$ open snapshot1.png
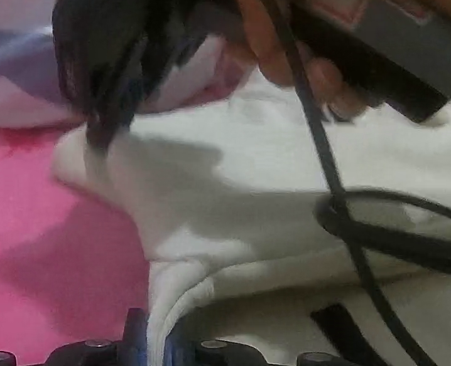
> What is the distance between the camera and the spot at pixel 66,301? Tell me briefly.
About 186 mm.
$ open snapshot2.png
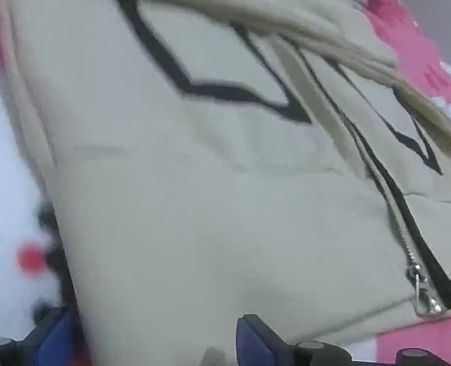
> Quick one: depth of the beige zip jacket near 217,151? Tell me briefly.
The camera is 233 mm from the beige zip jacket near 217,151.
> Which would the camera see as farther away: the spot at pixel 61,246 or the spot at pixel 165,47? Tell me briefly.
The spot at pixel 165,47 is more distant.
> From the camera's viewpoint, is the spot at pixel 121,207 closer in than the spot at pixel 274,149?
Yes
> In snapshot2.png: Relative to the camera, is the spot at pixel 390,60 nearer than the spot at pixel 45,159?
No
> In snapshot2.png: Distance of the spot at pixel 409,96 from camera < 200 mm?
No
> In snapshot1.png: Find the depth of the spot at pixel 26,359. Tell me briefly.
Approximately 151 mm.
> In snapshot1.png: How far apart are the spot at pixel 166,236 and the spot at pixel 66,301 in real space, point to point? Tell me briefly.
About 58 mm, straight-line.
